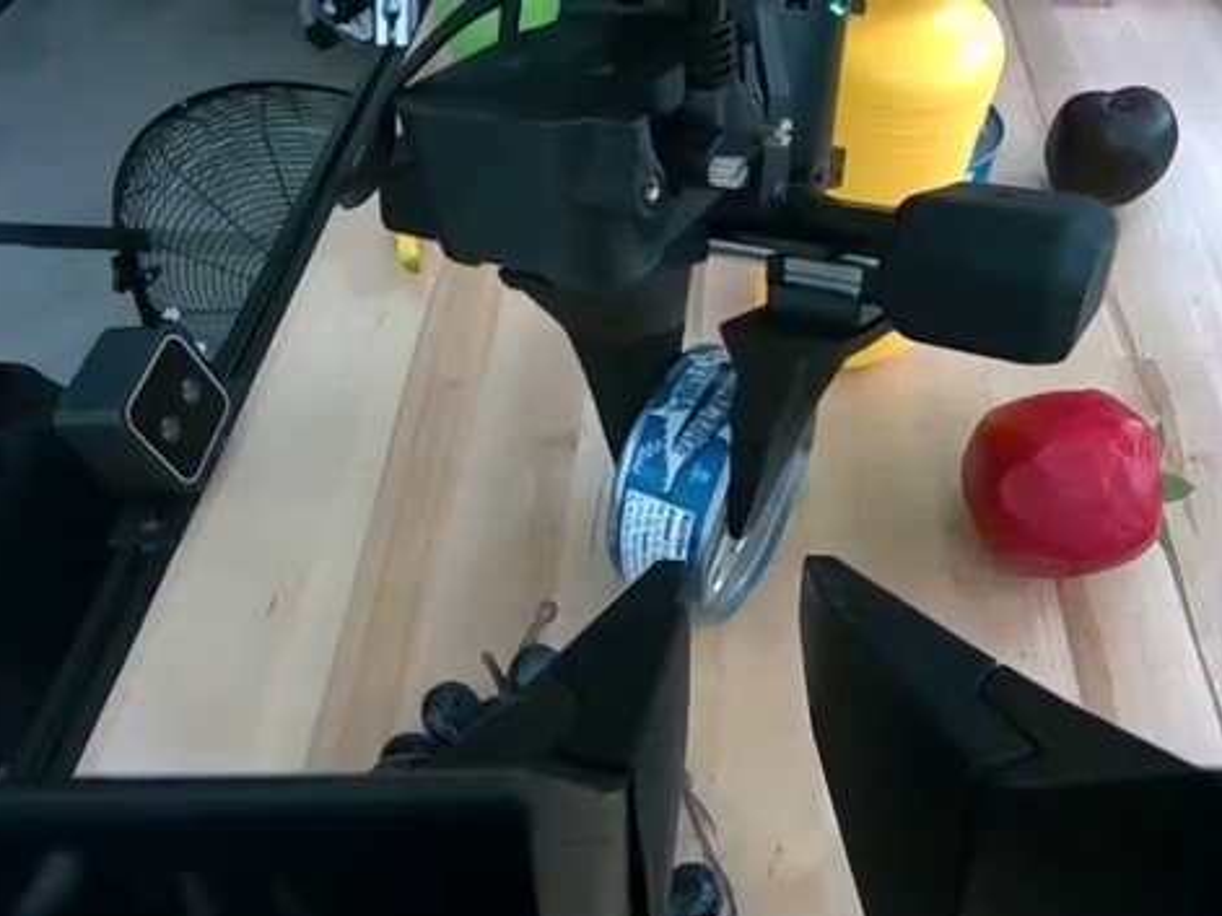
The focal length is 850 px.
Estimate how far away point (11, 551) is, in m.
0.420
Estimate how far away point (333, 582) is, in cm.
29.9
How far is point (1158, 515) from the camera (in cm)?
26.4
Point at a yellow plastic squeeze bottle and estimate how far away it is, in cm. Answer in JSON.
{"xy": [924, 53], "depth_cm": 25.3}
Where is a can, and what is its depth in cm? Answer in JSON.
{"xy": [670, 489], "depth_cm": 23.3}
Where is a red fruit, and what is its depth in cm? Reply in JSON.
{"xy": [1062, 476], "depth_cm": 26.2}
